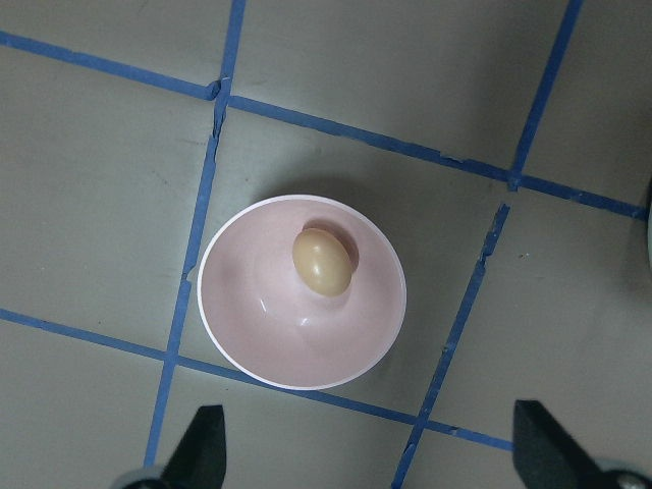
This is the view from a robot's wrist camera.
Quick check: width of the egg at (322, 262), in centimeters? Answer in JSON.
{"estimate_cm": 4.2}
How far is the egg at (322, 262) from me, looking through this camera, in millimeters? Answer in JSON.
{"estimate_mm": 364}
